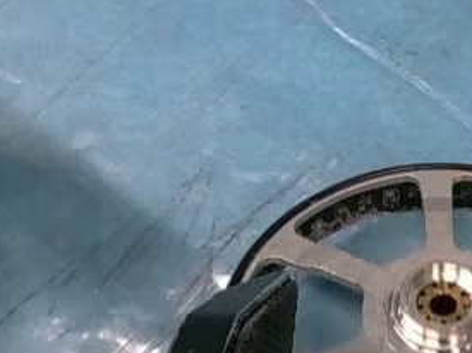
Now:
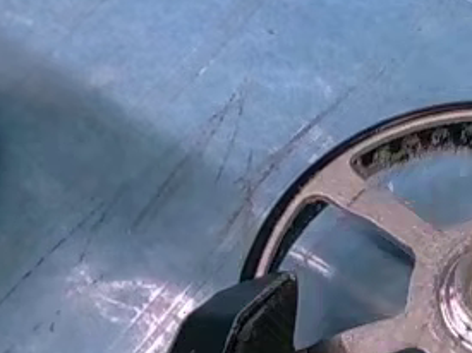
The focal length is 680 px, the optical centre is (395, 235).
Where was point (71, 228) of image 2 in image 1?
[43, 283]
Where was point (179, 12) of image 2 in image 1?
[158, 83]
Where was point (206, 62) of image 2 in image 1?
[180, 133]
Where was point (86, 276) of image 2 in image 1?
[53, 329]
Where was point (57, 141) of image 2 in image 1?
[36, 198]
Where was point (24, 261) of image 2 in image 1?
out of view
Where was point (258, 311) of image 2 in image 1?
on the gripper
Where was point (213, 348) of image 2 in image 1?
on the gripper
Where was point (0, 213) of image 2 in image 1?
out of view
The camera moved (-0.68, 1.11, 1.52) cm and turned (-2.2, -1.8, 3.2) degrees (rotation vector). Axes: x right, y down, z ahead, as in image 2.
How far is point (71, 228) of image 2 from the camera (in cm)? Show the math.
Match in image 1: (43, 283)
Lens distortion: small
With the camera's turn undone = (43, 283) rotated by (2.2, 1.8, -3.2) degrees = (73, 275)
Parallax in y = 275 - 228 = 47 px
Pixels from centre = 275 - 235 = 40 px
Depth = (focal length * move down - pixels from centre * move ahead) / parallax = (680 * 1.11 - 40 * 1.52) / 47 = (754.8 - 60.8) / 47 = 694 / 47 = 14.8 cm
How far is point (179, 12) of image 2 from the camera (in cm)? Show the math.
Match in image 1: (158, 83)
Lens distortion: small
With the camera's turn undone = (158, 83) rotated by (2.2, 1.8, -3.2) degrees = (171, 70)
Parallax in y = 70 - 12 = 58 px
Pixels from centre = 70 - 235 = -165 px
Depth = (focal length * move down - pixels from centre * move ahead) / parallax = (680 * 1.11 - (-165) * 1.52) / 58 = (754.8 - (-250.8)) / 58 = 1005.6 / 58 = 17.3 cm
